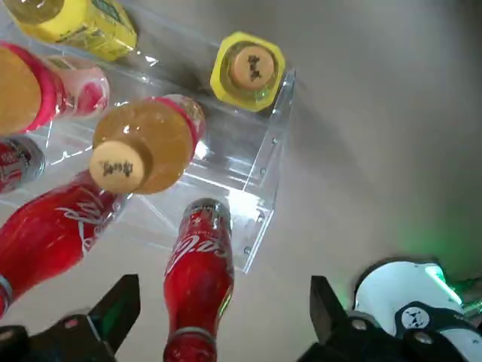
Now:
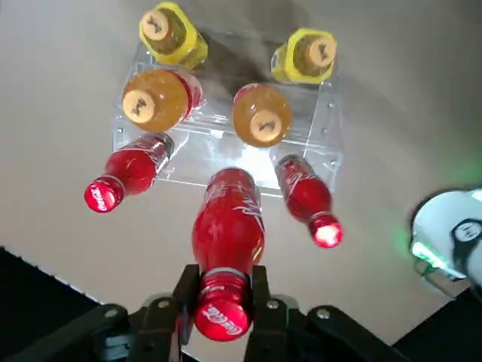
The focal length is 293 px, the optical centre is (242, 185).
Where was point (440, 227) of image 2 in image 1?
[384, 304]
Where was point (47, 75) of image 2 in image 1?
out of view
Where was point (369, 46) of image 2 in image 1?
[336, 78]
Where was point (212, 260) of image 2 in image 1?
moved
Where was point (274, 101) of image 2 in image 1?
[164, 127]
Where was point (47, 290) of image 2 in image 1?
out of view
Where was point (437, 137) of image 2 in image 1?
[396, 198]
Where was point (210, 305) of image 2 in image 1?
moved
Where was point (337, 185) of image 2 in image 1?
[276, 233]
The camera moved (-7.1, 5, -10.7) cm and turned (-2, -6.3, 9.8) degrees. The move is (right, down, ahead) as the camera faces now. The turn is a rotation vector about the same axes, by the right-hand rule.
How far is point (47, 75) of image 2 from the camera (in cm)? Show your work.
Same point in image 1: out of view, so can't triangulate
Depth ~ 52.3 cm
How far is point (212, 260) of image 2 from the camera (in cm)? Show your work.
Same point in image 1: it moved, so can't triangulate
Depth ~ 16.3 cm
